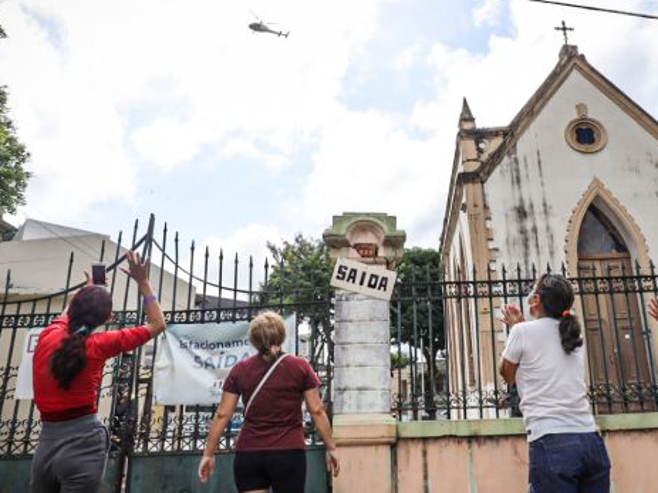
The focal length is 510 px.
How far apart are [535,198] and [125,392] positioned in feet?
30.7

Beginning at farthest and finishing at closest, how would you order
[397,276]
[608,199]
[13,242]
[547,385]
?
[13,242]
[608,199]
[397,276]
[547,385]

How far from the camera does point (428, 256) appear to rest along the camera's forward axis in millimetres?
27301

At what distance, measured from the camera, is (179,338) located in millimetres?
6424

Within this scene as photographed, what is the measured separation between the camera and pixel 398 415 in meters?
5.74

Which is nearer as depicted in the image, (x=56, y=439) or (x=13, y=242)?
(x=56, y=439)

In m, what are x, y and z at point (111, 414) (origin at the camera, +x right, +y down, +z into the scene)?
(-2.50, 1.99, 6.28)

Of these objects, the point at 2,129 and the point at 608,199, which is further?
the point at 2,129

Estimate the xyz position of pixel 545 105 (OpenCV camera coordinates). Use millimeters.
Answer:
(5569, -3584, 12543)

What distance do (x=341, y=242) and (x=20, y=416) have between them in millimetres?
9218

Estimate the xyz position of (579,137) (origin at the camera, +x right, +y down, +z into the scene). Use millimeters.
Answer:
(6307, -2735, 12152)

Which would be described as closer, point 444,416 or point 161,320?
point 161,320

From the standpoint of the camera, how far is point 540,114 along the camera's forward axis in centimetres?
1243

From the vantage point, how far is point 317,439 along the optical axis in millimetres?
5866

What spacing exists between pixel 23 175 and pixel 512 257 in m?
12.4

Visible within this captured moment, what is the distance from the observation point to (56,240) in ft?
56.0

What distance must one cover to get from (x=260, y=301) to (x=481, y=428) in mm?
3209

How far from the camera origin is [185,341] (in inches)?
252

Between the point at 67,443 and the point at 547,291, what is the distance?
2.77 m

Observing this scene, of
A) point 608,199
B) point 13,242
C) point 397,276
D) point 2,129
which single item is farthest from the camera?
point 13,242

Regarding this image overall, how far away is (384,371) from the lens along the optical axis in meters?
5.70

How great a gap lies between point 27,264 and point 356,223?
545 inches

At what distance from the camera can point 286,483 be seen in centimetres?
320
